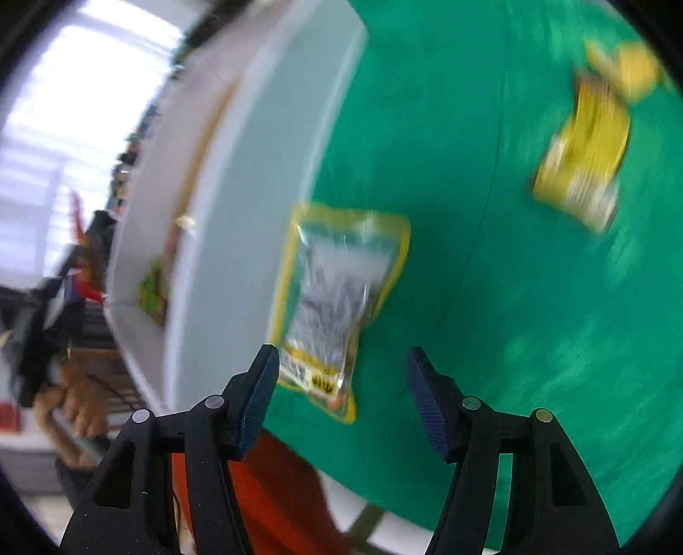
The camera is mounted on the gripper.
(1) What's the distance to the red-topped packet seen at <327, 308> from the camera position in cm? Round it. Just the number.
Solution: no red-topped packet in this image
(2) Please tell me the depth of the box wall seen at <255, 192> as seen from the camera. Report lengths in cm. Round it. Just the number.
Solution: 18
